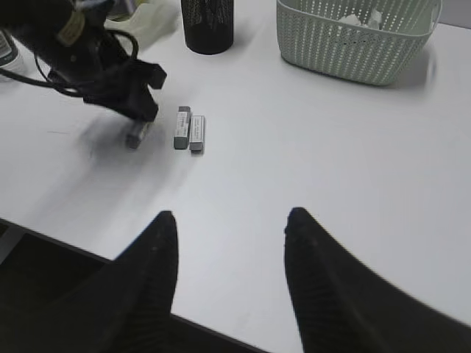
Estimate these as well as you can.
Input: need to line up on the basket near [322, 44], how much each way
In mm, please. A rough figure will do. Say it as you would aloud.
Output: right by one hundred twenty-four millimetres, up by eighteen millimetres
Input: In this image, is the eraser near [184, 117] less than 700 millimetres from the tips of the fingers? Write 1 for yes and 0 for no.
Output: 1
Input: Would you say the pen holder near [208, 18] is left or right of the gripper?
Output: left
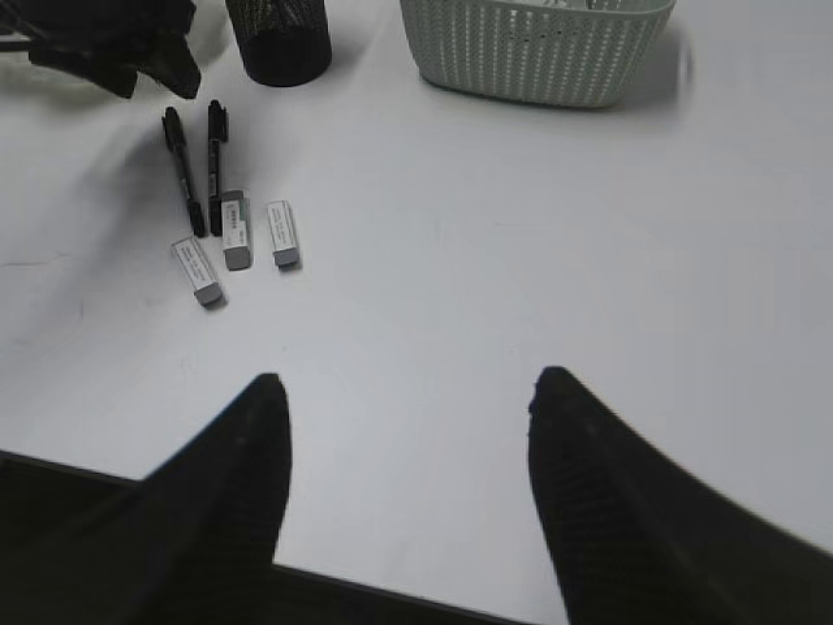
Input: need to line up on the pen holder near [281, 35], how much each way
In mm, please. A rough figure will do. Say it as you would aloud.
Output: left by ninety-three millimetres, up by forty-six millimetres
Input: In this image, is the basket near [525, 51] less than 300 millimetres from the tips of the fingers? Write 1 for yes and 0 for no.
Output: 0
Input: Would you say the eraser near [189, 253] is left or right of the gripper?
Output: left
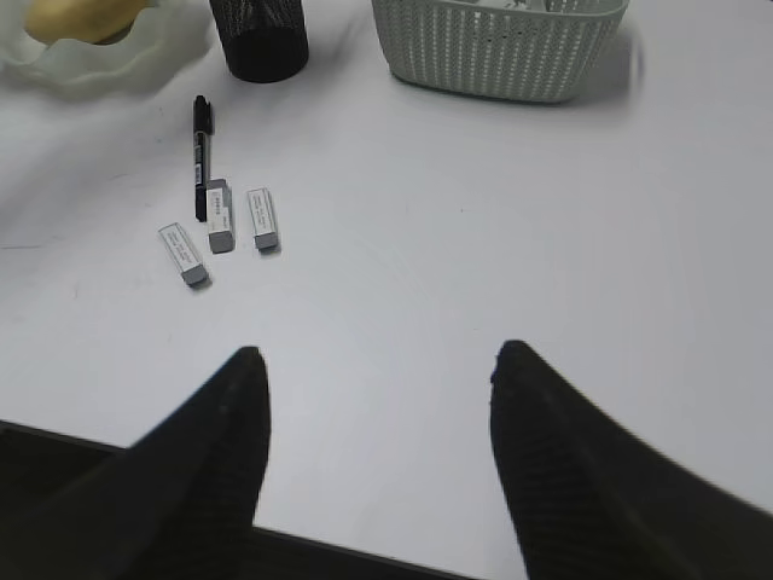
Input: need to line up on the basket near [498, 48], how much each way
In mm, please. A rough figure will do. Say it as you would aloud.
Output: right by ninety-six millimetres, up by thirty-seven millimetres
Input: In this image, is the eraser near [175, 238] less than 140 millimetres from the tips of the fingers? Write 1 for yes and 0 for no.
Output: 0
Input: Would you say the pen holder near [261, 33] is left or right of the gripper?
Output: left
